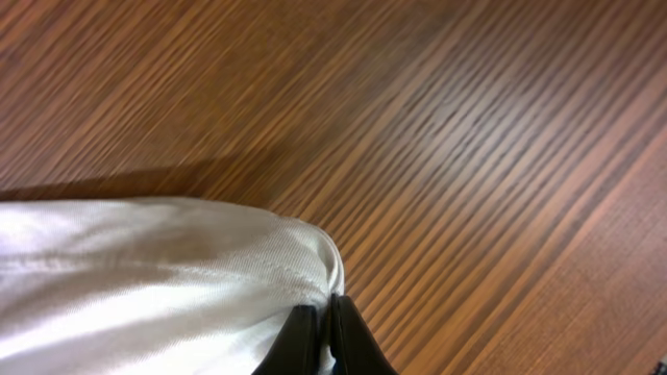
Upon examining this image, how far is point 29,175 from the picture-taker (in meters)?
0.126

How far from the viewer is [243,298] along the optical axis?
142 mm

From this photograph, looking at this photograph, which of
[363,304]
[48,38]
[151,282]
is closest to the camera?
[48,38]

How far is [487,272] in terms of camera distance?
7.39 inches

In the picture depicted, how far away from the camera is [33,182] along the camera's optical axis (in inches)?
4.99

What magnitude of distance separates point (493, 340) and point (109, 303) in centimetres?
20.4

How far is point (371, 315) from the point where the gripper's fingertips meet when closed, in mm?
89

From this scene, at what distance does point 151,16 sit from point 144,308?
118 mm

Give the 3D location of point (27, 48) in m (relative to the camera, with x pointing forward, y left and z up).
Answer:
(0.118, 0.106, 0.048)

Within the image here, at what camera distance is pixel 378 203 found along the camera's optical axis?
0.533ft

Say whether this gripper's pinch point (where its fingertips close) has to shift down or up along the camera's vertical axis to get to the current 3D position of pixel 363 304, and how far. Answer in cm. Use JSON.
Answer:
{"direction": "down", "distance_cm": 2.6}

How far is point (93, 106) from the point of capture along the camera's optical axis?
0.413 ft

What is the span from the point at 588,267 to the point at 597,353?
7.0 cm

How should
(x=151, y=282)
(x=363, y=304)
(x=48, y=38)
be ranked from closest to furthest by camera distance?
(x=48, y=38) → (x=151, y=282) → (x=363, y=304)

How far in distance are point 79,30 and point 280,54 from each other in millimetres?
72

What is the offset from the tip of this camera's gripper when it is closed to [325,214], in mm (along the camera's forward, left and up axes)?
(62, 2, 22)

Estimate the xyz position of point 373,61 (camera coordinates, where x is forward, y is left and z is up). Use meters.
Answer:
(0.147, -0.019, 0.054)

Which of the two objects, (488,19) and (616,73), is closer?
(488,19)

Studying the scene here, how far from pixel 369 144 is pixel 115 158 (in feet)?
0.345

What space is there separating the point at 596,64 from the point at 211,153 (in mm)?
198

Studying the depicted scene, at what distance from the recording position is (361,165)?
0.156 m

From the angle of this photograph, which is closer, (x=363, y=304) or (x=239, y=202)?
(x=239, y=202)

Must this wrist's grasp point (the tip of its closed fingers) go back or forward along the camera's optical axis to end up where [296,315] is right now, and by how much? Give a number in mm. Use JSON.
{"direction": "back", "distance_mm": 17}

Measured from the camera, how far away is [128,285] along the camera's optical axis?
0.140 m

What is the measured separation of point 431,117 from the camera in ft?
0.523

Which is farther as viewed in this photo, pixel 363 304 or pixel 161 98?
pixel 363 304

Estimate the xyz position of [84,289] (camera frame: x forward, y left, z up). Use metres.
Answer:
(0.139, 0.102, -0.043)
